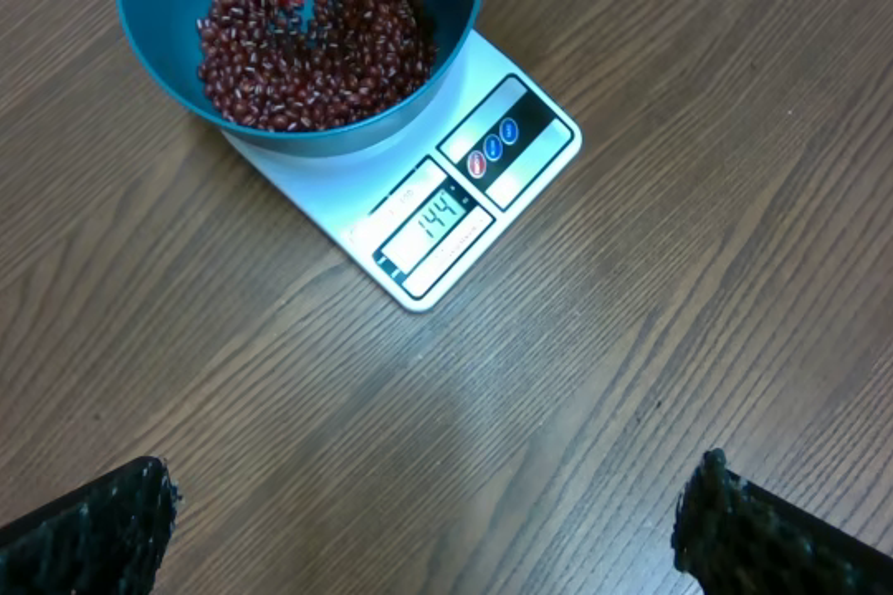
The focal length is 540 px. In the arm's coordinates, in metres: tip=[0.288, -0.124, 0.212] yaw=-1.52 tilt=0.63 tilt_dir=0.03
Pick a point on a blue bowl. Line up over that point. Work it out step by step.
Blue bowl: pixel (171, 40)
Where the gripper would land: (429, 423)
Offset right in the image ≈ -0.131 m
Offset up in the image ≈ 0.190 m
Image right, in the arm's axes = (cos(yaw), sin(yaw)) = (cos(-1.52), sin(-1.52)) = (0.051, -0.999)
Image up, in the arm's axes = (-sin(yaw), cos(yaw)) = (0.999, 0.051)
Move = offset right × image right + offset up × image up = -0.131 × (0.051, -0.999) + 0.190 × (0.999, 0.051) = (0.183, 0.141) m
New position = tip + move = (0.288, -0.124) + (0.183, 0.141) = (0.471, 0.017) m
Length of the move = √(0.183² + 0.141²) = 0.231 m
Already lined up (within 0.02 m)? 0.231 ≥ 0.02, so no
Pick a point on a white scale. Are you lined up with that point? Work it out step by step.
White scale: pixel (417, 199)
Where the gripper would land: (429, 423)
Offset right in the image ≈ -0.007 m
Offset up in the image ≈ 0.129 m
Image right, in the arm's axes = (cos(yaw), sin(yaw)) = (cos(-1.52), sin(-1.52)) = (0.051, -0.999)
Image up, in the arm's axes = (-sin(yaw), cos(yaw)) = (0.999, 0.051)
Move = offset right × image right + offset up × image up = -0.007 × (0.051, -0.999) + 0.129 × (0.999, 0.051) = (0.129, 0.014) m
New position = tip + move = (0.288, -0.124) + (0.129, 0.014) = (0.417, -0.110) m
Length of the move = √(0.129² + 0.014²) = 0.130 m
Lined up (within 0.02 m)? 0.130 ≥ 0.02, so no
